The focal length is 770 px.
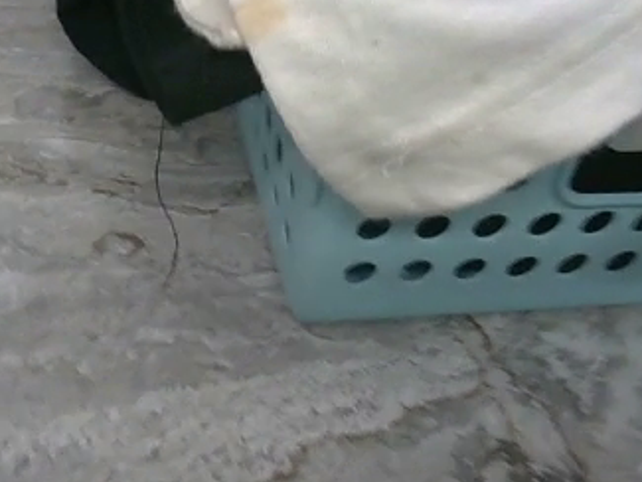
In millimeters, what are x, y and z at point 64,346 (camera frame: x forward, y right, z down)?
(191, -66, 27)

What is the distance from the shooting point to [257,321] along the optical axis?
0.209m

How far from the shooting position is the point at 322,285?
0.647 ft

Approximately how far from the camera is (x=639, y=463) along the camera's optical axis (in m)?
0.195

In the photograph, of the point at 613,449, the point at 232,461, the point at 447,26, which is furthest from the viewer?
the point at 613,449

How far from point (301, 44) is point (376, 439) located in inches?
3.86

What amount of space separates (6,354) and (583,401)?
0.149 metres

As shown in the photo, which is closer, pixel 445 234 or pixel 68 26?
pixel 445 234

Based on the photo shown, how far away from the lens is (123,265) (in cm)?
21.6

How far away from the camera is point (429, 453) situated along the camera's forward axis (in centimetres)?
18.7

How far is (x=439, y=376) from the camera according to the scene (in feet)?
0.674

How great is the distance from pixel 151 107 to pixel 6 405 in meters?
0.133

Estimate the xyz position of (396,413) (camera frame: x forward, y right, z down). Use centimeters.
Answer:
(19.3, 1.8, 4.3)

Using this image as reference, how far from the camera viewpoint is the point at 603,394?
21.1 centimetres

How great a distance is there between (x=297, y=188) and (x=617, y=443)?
10.3 cm

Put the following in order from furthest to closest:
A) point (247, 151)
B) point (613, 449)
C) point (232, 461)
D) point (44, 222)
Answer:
1. point (247, 151)
2. point (44, 222)
3. point (613, 449)
4. point (232, 461)

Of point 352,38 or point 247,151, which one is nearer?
point 352,38

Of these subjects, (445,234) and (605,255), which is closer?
(445,234)

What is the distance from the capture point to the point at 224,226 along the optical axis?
0.235 m

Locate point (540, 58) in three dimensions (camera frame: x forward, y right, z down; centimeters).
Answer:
(13.7, 3.7, -3.1)

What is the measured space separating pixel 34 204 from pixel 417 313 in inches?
4.65

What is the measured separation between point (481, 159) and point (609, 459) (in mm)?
95

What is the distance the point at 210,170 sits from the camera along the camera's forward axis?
0.254 meters
